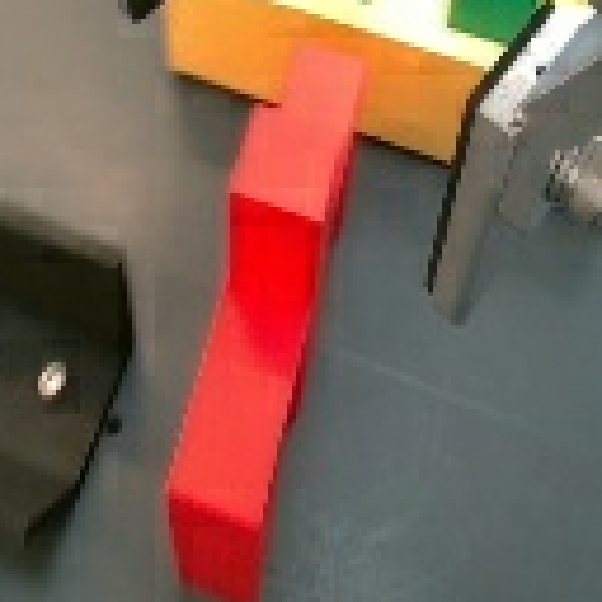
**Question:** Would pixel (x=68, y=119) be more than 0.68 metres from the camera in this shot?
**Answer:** no

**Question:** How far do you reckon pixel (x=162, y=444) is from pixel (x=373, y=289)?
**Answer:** That's roughly 0.108 metres.

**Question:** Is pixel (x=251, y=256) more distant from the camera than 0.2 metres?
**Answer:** yes

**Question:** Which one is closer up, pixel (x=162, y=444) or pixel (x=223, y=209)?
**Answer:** Pixel (x=162, y=444) sits closer.

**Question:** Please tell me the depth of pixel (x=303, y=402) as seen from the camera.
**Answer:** Close to 0.310 metres.

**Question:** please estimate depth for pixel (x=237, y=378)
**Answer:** I'd say 0.237 metres.

